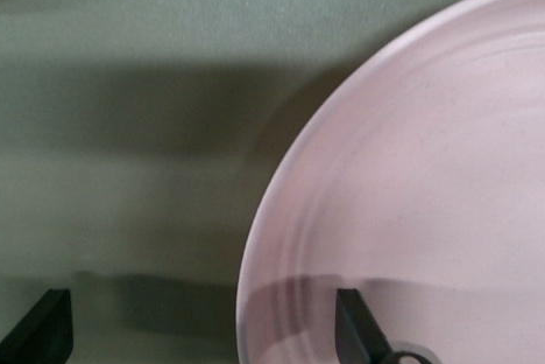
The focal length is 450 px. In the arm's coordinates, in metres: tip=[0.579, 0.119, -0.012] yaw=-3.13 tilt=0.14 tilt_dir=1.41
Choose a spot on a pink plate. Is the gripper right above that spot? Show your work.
Pink plate: at (437, 190)
Spot straight below the gripper: (204, 299)
Gap right in the image: about 0.076 m
Gap up in the image: about 0.045 m
Image right, in the arm's axes = (cos(yaw), sin(yaw)) = (cos(-3.13), sin(-3.13)) = (-1.000, -0.012)
Image up, in the arm's axes = (-sin(yaw), cos(yaw)) = (0.012, -1.000)
Move = gap right * image right + gap up * image up = 0.076 * (-1.000, -0.012) + 0.045 * (0.012, -1.000) = (-0.075, -0.046) m
Goal = tip + move = (0.579, 0.119) + (-0.075, -0.046) = (0.504, 0.073) m
Length of the move = sqrt((-0.075)^2 + (-0.046)^2) = 0.088 m
Lined up (within 0.02 m)? 0.088 >= 0.02, so no
